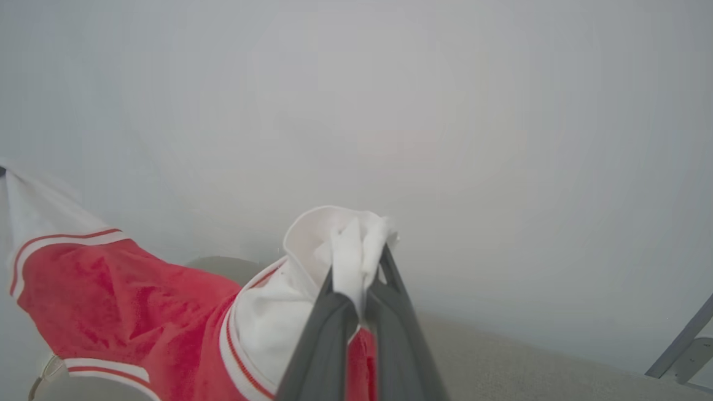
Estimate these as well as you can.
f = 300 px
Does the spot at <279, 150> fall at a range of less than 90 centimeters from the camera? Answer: Yep.
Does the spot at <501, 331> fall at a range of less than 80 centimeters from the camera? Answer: Yep.
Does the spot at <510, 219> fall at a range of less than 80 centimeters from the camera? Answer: Yep.
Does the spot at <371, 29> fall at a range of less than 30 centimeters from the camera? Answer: Nope.
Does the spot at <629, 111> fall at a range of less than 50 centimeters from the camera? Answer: Yep.
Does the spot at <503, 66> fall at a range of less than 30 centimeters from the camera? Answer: Nope.
